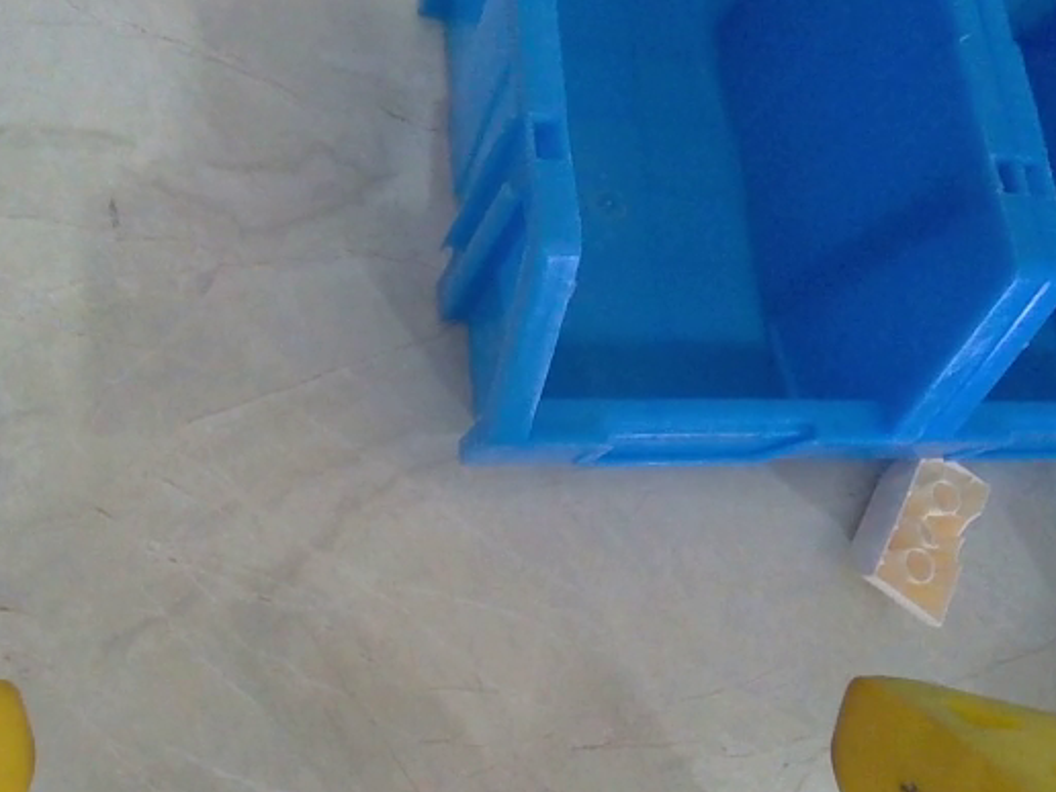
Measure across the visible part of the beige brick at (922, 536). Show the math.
Actual span ≈ 3.6 cm
Opposite edges: (865, 516), (959, 549)
Span in the image = √((959 - 865)² + (549 - 516)²) = 100 px
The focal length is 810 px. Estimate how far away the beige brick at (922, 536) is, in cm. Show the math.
Distance from the camera = focal length × actual span / span in the image = 810 × 3.6 / 100 = 29.2 cm
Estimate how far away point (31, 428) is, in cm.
26.5
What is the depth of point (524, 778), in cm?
27.0
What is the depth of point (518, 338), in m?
0.21
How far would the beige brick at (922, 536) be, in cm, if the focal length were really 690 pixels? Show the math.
Distance from the camera = focal length × actual span / span in the image = 690 × 3.6 / 100 = 24.8 cm
